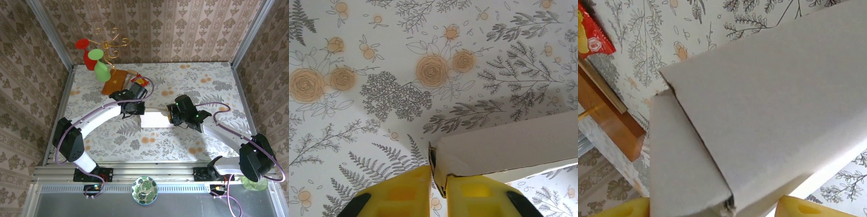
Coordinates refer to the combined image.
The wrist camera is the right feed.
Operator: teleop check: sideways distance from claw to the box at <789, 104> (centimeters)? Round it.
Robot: right 2 cm
